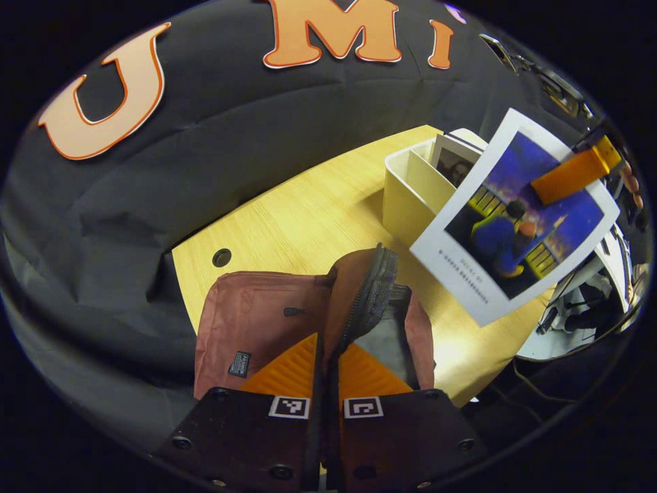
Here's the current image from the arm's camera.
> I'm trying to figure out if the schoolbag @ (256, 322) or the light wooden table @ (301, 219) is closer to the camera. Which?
Pretty sure it's the schoolbag.
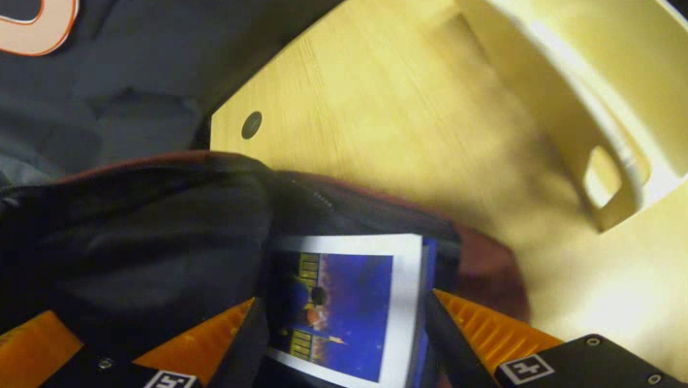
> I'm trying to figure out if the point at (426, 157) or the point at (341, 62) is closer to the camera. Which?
Pretty sure it's the point at (426, 157).
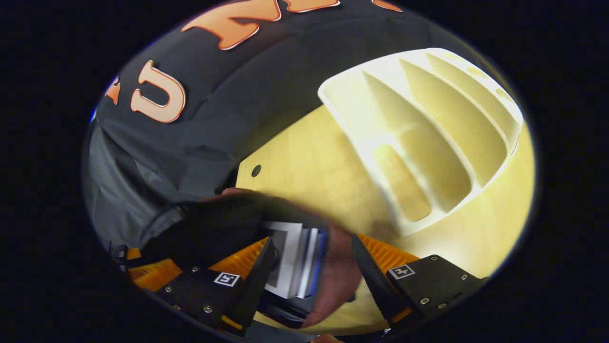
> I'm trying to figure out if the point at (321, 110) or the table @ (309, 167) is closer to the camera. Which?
Pretty sure it's the table @ (309, 167).
